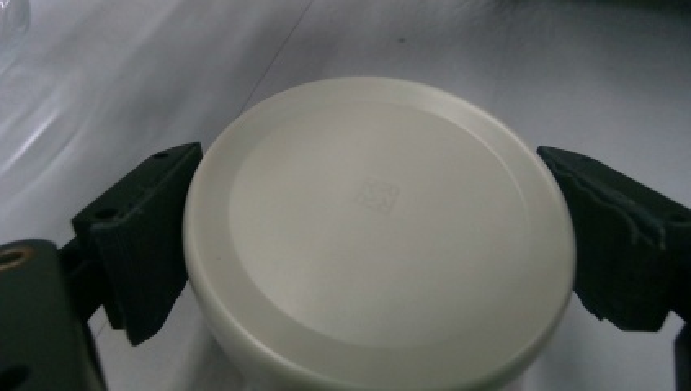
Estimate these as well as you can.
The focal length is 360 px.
What's the straight distance from the spot at <17, 67> over to the spot at <436, 138>? Report lengths in m. A rough figure will do.
Answer: 0.17 metres
What's the straight distance from the spot at <146, 62> over to the spot at <611, 372>? Report lengths in m. A rough figure will do.
Answer: 0.19 metres
What's the straight distance from the spot at <667, 125> over to the spot at <289, 20>? Report lengths in m. A rough figure will do.
Answer: 0.16 metres
Depth estimate for the spot at <611, 372>, please. Report lengths in m. A rough figure will do.
Answer: 0.10 metres
How much more depth does the spot at <289, 20> have than the spot at <355, 97>? Report lengths in m. A rough figure will do.
Answer: 0.07 metres
Does the camera see the spot at <17, 67> at a greater distance than the spot at <436, 138>?
Answer: Yes
